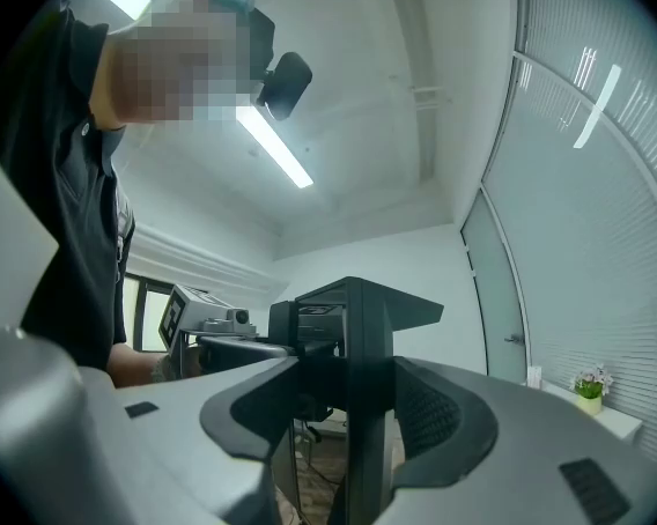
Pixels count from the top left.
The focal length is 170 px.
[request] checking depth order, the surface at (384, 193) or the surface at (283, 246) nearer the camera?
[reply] the surface at (384, 193)
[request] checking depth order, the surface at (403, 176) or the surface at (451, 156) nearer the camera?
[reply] the surface at (451, 156)
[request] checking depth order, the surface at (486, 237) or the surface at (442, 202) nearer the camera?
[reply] the surface at (486, 237)
